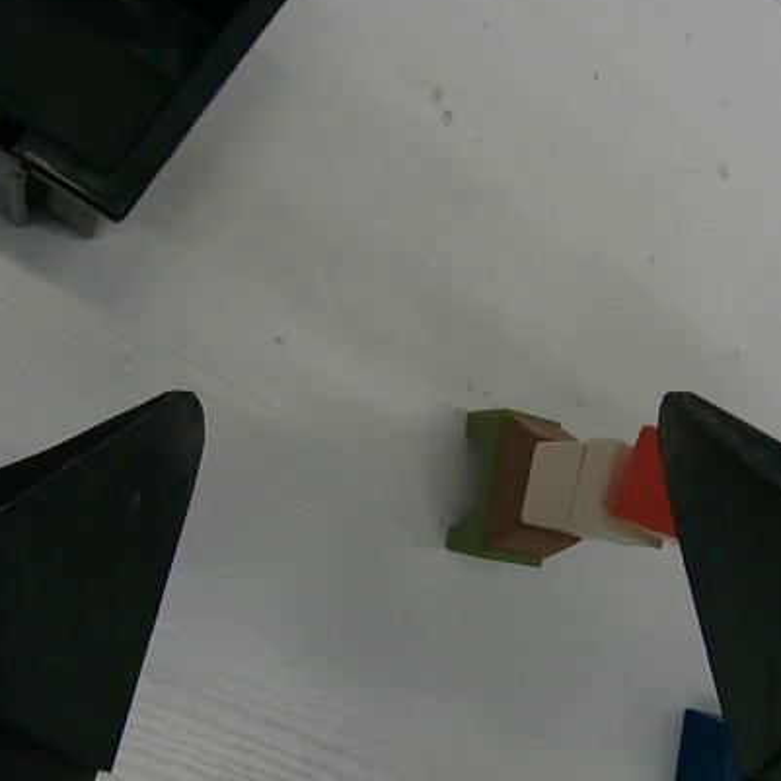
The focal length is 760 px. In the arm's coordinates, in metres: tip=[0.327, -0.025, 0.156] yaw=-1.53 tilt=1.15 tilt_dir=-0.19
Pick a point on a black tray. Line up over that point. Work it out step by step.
Black tray: at (47, 6)
Where the gripper would land: (240, 479)
Gap right in the image ~ -0.085 m
Gap up in the image ~ 0.165 m
Image right, in the arm's axes = (cos(yaw), sin(yaw)) = (cos(-1.53), sin(-1.53)) = (0.041, -0.999)
Image up, in the arm's axes = (-sin(yaw), cos(yaw)) = (0.999, 0.041)
Move = gap right * image right + gap up * image up = -0.085 * (0.041, -0.999) + 0.165 * (0.999, 0.041) = (0.161, 0.092) m
Goal = tip + move = (0.327, -0.025) + (0.161, 0.092) = (0.488, 0.067) m
Length of the move = sqrt(0.161**2 + 0.092**2) = 0.185 m
Lined up already (within 0.02 m)? 0.185 >= 0.02, so no
